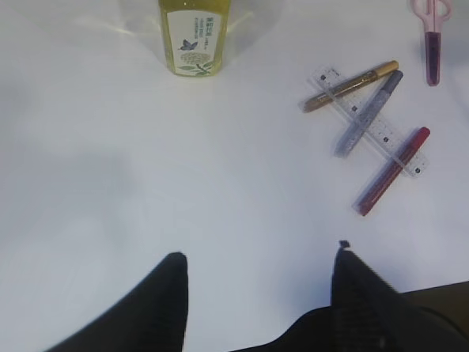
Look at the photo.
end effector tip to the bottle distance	26 cm
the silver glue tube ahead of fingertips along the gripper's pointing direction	33 cm
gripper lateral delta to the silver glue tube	Right by 11 cm
